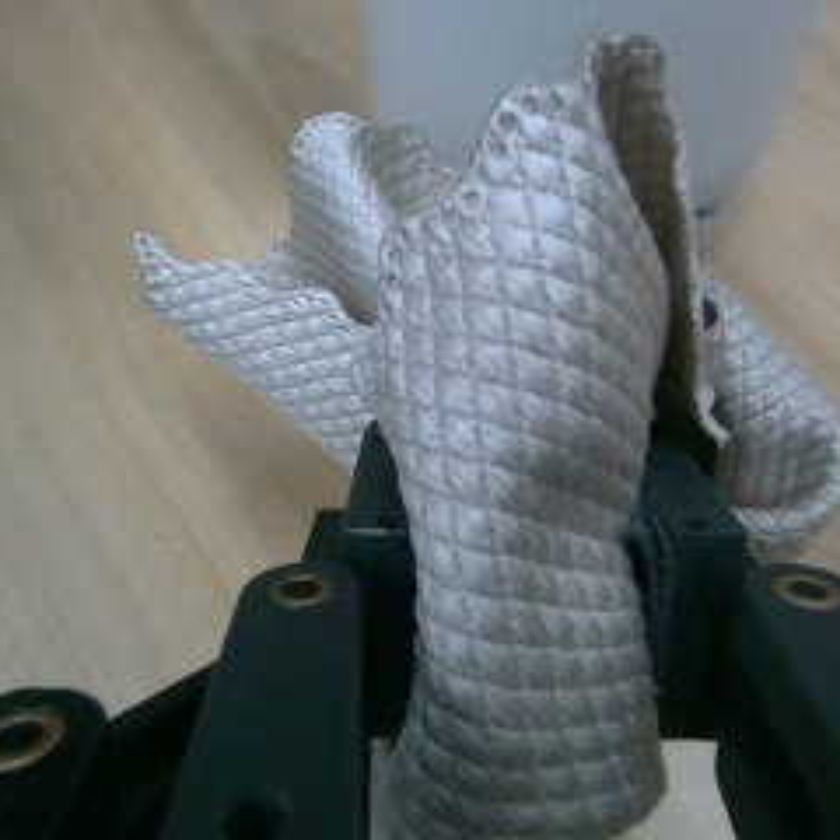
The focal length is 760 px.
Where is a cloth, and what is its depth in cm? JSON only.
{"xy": [481, 306], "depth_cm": 7.1}
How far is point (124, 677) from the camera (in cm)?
13.5
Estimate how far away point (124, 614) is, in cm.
14.0
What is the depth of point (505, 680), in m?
0.07
